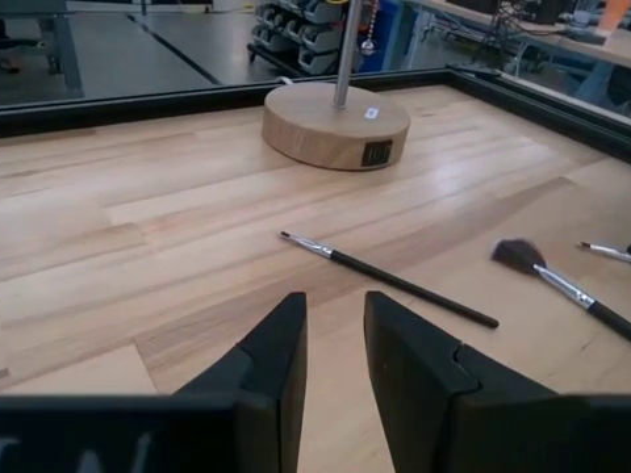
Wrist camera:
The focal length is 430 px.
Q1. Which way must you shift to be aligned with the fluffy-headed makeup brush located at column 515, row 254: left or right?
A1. Right for the fluffy-headed makeup brush located at column 515, row 254.

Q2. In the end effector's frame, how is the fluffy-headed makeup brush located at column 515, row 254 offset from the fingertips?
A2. It's 0.140 m to the right, 0.055 m down and 0.179 m forward.

